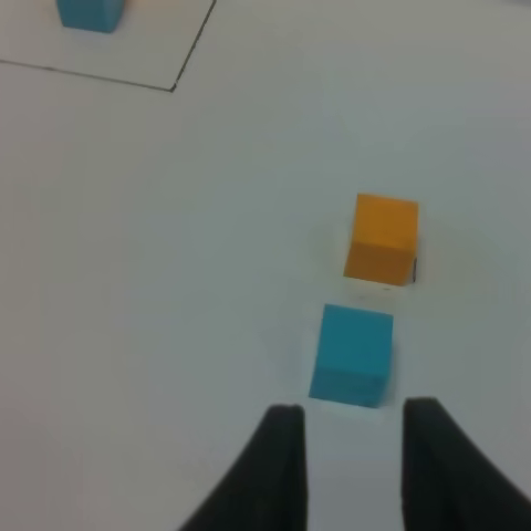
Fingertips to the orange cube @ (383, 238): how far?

The straight-line distance between the gripper tips and the orange cube @ (383, 238) is 0.295 meters.

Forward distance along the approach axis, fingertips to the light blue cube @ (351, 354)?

For the fingertips to be even with the light blue cube @ (351, 354), the arm must advance 0.215 meters.

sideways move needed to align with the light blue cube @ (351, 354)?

To be in line with the light blue cube @ (351, 354), the fingertips should slide 0.018 meters to the right.

